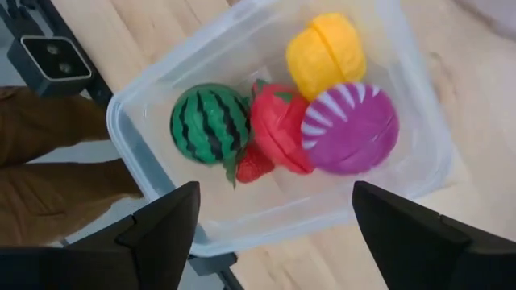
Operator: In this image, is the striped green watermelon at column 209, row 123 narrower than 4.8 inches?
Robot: yes
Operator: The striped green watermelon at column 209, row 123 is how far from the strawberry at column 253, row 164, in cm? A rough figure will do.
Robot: 5 centimetres
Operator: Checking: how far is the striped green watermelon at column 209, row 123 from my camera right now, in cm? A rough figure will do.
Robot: 18 centimetres
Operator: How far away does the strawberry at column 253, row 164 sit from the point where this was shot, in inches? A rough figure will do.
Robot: 8 inches
